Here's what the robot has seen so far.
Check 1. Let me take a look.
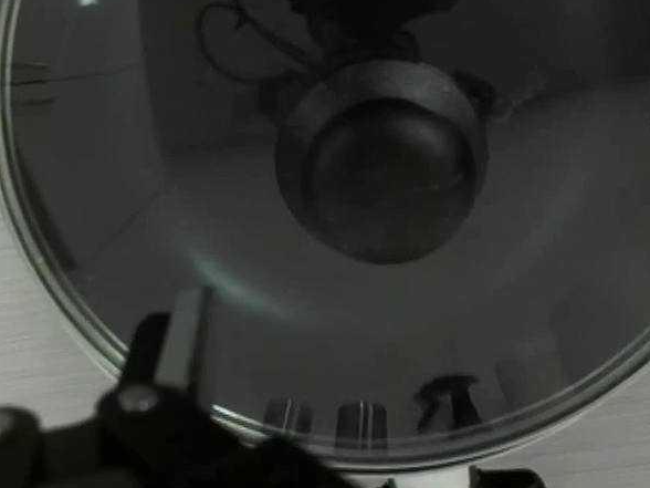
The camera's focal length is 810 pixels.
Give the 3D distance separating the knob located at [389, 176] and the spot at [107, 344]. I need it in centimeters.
13.6cm.
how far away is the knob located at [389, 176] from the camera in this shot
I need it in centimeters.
21.7cm.
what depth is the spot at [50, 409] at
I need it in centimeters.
42.0cm.
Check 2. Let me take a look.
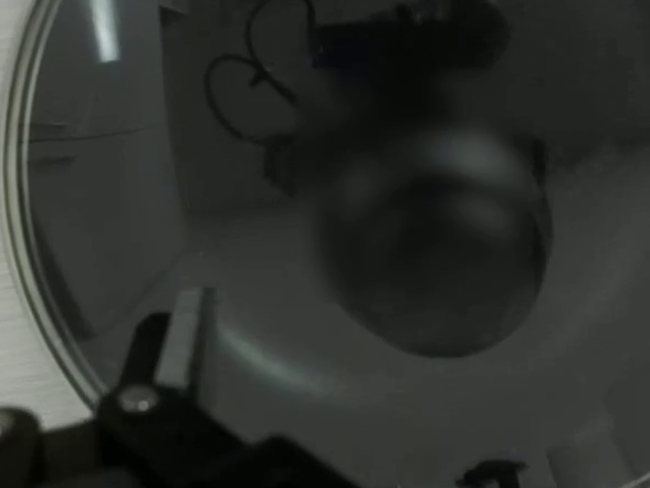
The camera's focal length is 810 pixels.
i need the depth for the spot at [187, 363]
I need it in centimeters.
12.6cm.
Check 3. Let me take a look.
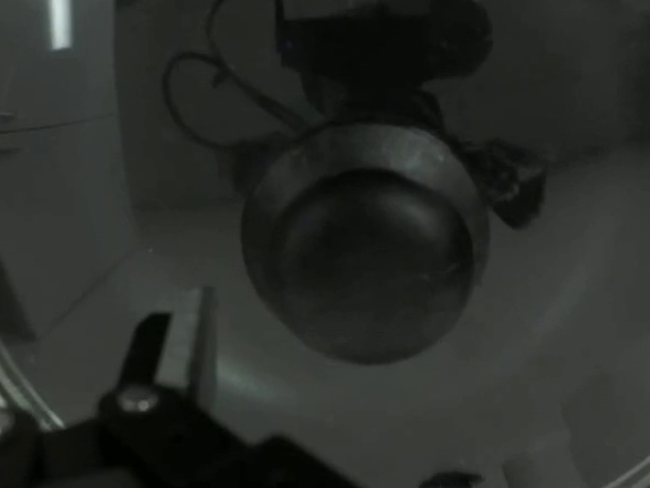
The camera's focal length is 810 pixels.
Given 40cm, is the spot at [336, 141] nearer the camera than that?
Yes.
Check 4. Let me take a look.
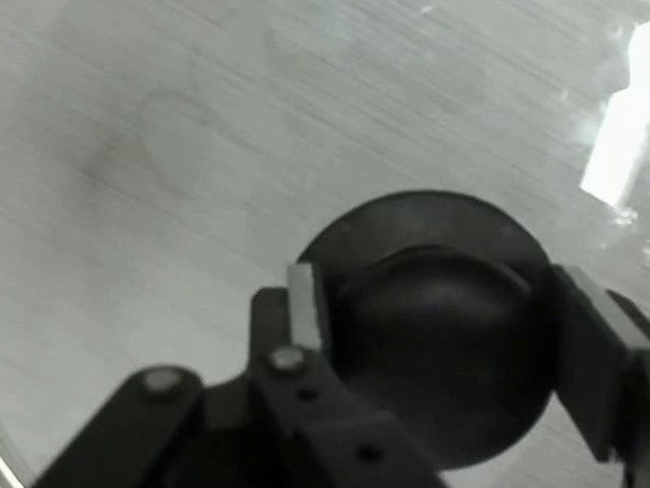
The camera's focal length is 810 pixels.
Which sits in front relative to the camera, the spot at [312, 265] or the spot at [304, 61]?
The spot at [312, 265].
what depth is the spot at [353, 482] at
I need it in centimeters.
9.2cm.
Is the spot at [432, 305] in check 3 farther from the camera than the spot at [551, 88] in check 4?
No.
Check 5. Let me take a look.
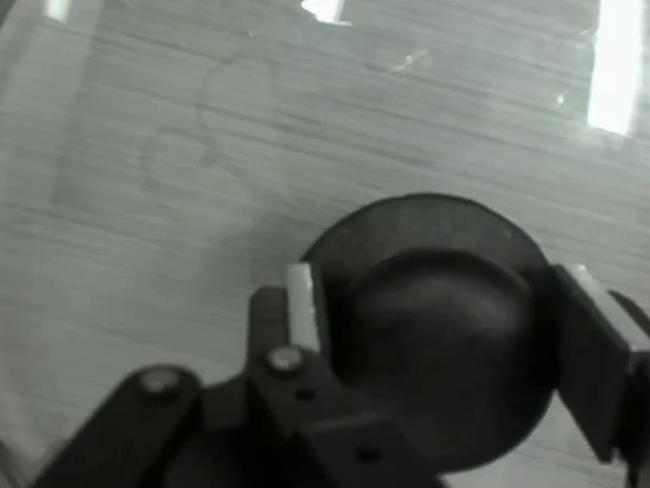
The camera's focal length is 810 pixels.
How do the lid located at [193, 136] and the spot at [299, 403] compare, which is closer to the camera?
The spot at [299, 403].
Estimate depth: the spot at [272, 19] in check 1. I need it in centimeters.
34.7cm.
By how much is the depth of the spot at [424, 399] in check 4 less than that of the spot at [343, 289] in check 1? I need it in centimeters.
23.3cm.
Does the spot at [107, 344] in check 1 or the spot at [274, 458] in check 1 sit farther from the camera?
The spot at [107, 344] in check 1.
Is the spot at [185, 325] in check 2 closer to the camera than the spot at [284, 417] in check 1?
Yes.
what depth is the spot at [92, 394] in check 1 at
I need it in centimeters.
41.7cm.
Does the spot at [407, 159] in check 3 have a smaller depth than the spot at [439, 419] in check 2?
Yes.
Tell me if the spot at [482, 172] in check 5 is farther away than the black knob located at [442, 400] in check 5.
Yes.
